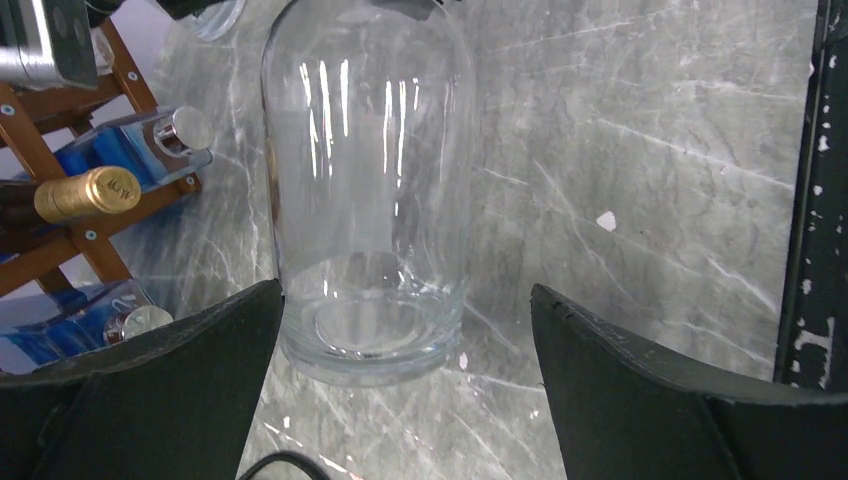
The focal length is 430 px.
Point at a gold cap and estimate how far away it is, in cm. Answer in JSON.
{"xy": [98, 192], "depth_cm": 25.2}
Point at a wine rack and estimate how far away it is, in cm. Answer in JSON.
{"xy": [42, 112], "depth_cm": 34.9}
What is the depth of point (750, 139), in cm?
19.4
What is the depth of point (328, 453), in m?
0.272
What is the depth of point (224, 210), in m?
0.408
